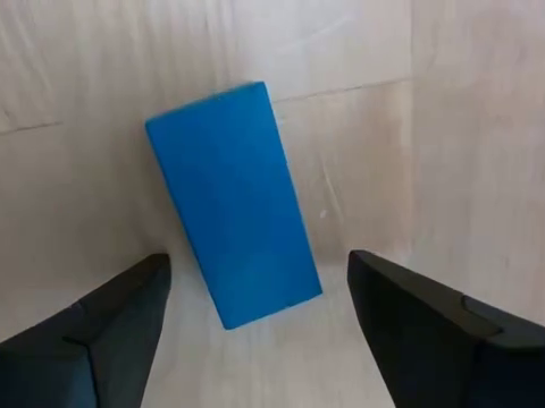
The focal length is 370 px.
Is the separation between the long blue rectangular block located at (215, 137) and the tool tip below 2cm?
No
